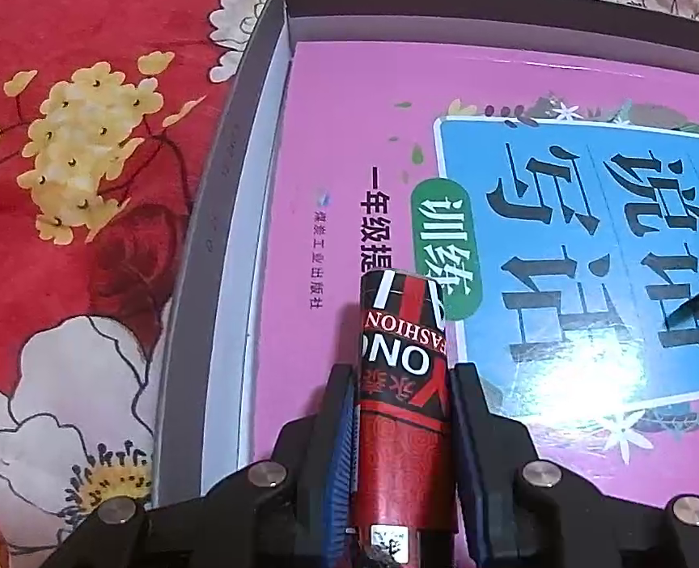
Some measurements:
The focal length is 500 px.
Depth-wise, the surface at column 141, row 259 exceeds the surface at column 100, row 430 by 0.029 m.
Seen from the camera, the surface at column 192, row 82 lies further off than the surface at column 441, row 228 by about 0.039 m.
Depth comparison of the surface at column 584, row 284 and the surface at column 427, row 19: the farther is the surface at column 427, row 19.
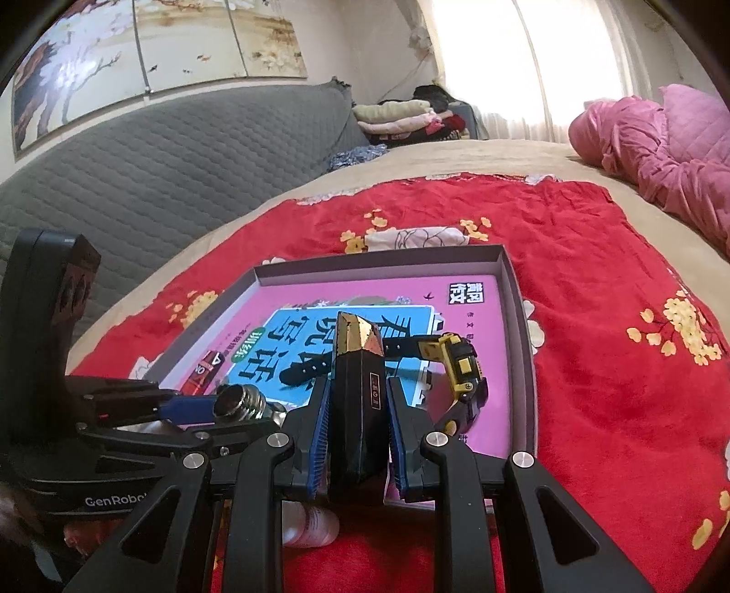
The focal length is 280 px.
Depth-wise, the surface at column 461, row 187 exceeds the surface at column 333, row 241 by 0.092 m.
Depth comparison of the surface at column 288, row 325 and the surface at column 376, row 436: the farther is the surface at column 288, row 325.
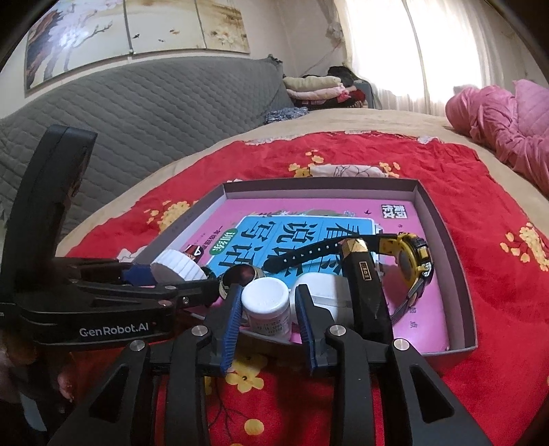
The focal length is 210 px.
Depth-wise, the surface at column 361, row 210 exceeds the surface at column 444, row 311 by 0.135 m.
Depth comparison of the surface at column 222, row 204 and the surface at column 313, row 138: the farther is the surface at column 313, row 138.
